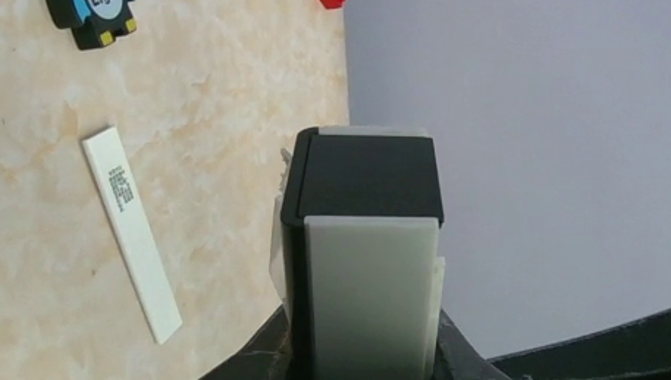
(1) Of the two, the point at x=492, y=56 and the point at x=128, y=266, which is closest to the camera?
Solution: the point at x=128, y=266
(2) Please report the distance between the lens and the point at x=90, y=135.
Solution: roughly 39.4 centimeters
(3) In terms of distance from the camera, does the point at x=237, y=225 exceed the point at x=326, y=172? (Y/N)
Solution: Y
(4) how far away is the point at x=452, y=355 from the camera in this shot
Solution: roughly 10.4 centimeters
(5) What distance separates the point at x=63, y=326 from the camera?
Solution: roughly 37.0 centimeters
